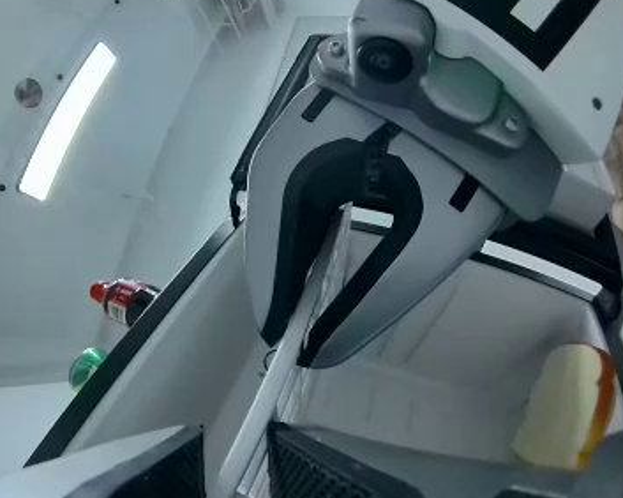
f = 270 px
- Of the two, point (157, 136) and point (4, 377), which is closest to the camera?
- Point (4, 377)
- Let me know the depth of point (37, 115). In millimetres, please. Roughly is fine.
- 1205 millimetres
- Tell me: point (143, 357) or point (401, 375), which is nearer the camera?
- Point (143, 357)
